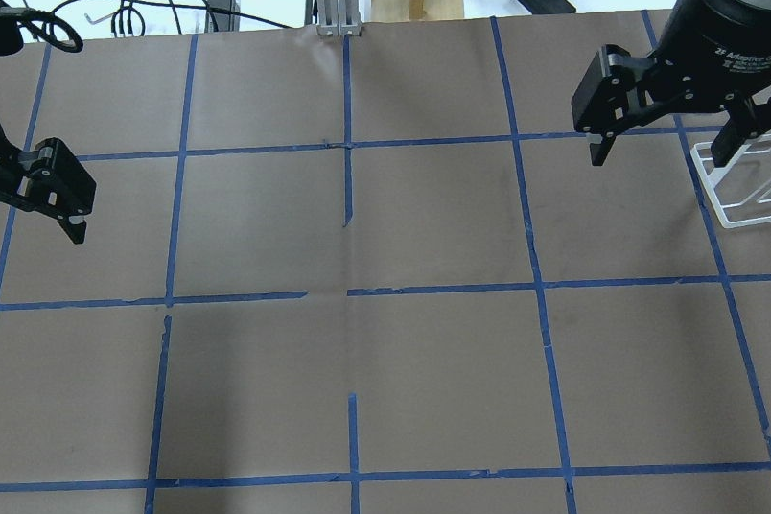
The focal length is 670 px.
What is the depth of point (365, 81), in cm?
103.3
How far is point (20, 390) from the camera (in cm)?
85.4
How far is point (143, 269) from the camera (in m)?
0.912
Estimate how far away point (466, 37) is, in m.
1.049
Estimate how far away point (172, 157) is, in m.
0.989
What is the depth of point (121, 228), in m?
0.946
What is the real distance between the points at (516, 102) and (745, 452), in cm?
55.8
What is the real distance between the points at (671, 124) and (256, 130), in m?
0.601
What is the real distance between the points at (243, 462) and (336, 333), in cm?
19.8
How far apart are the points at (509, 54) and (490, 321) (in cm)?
45.2
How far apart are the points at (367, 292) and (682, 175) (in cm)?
47.1
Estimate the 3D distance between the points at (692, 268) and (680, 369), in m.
0.143
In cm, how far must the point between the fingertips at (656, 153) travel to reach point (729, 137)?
4.9
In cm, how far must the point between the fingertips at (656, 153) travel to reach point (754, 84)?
12.6
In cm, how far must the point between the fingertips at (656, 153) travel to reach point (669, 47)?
12.7
